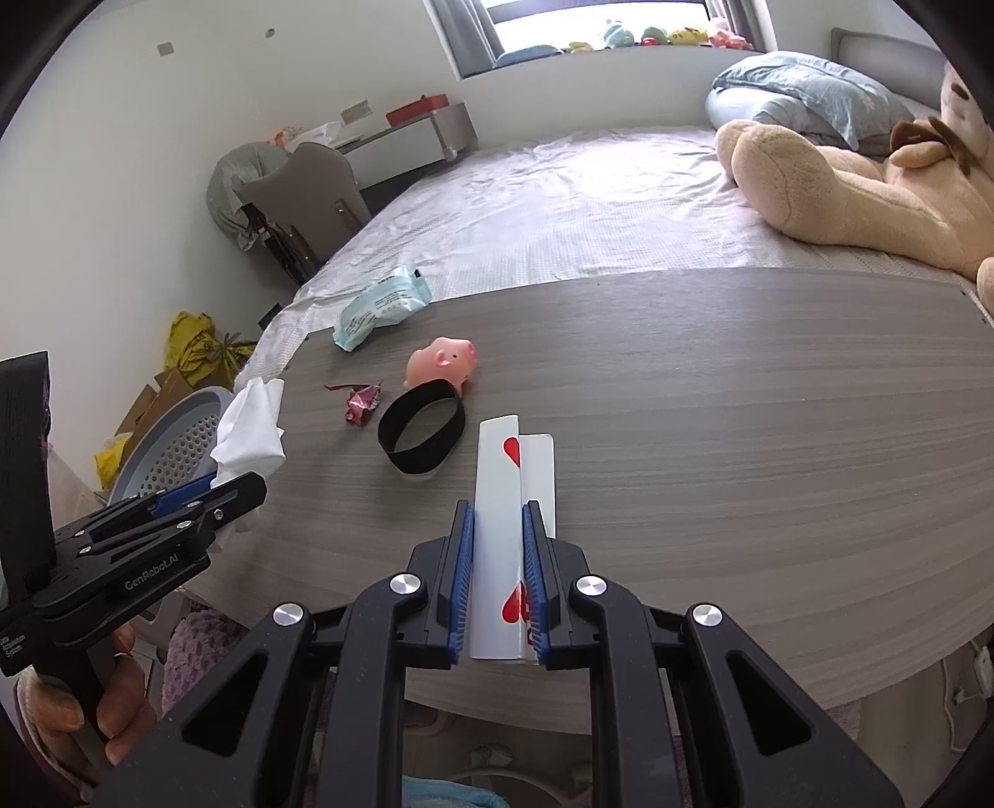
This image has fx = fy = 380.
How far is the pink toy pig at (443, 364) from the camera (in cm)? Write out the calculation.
Real size ≈ 4.4 cm
Opposite edges: (408, 360), (473, 368)
Apparent size = √((473 - 408)² + (368 - 360)²) = 65 px
Depth = focal length × real size / apparent size = 380 × 4.4 / 65 = 25.7 cm
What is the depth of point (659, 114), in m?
1.13
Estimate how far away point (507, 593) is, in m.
0.10
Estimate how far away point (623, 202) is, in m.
0.62
